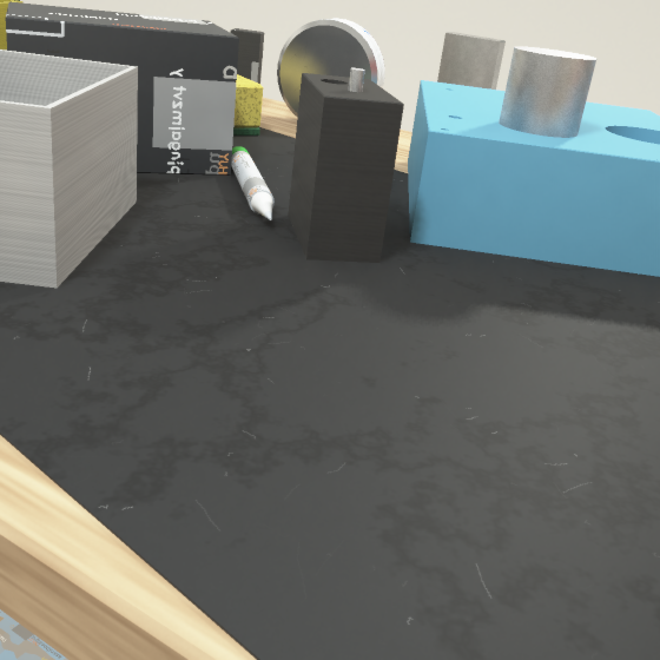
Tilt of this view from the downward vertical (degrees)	65
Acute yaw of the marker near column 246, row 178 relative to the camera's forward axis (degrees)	16
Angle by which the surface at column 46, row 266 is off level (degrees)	90
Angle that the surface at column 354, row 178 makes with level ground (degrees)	90
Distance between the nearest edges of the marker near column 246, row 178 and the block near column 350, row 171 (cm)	0.8
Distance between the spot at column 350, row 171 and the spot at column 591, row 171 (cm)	12.3
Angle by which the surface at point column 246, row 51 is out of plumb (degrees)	0
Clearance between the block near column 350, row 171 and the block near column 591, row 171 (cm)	2.4
